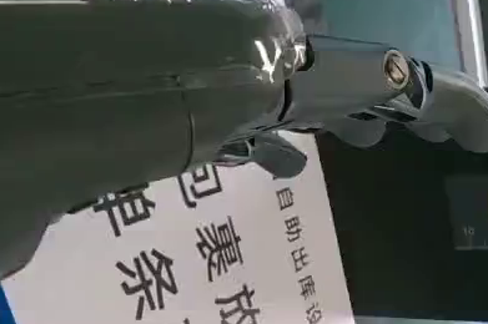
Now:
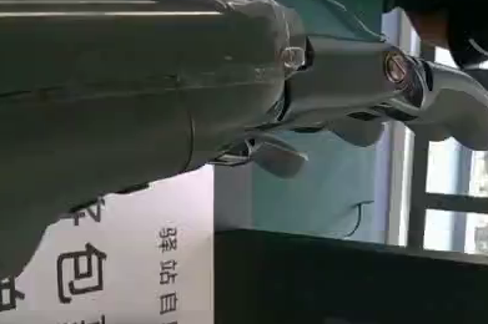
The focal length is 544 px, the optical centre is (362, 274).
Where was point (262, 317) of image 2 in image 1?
[379, 195]
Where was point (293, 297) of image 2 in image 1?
[406, 165]
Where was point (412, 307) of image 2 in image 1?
out of view
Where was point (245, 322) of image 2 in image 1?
[362, 205]
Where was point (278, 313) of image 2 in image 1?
[395, 186]
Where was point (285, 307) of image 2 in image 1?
[400, 178]
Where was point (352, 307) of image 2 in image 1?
[471, 159]
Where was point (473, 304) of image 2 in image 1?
out of view
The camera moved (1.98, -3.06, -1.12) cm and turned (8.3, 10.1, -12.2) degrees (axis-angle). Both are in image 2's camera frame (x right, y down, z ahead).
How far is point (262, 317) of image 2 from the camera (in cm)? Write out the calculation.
Same point in image 1: (379, 195)
Lens distortion: small
With the camera's turn undone = (379, 195) rotated by (-8.3, -10.1, 12.2) degrees = (291, 269)
Disparity in y = 269 - 317 = -48 px
Pixels from centre = 269 - 274 = -5 px
Depth = (focal length × move down - pixels from centre × move ahead) / disparity = (544 × (-3.06) - (-5) × (-1.12)) / (-48) = (-1664.64 - 5.6) / (-48) = -1670.24 / (-48) = 34.8 cm
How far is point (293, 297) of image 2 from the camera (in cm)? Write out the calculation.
Same point in image 1: (406, 165)
Lens distortion: small
With the camera's turn undone = (406, 165) rotated by (-8.3, -10.1, 12.2) degrees = (324, 246)
Disparity in y = 246 - 297 = -51 px
Pixels from centre = 246 - 274 = -28 px
Depth = (focal length × move down - pixels from centre × move ahead) / disparity = (544 × (-3.06) - (-28) × (-1.12)) / (-51) = (-1664.64 - 31.36) / (-51) = -1696 / (-51) = 33.3 cm
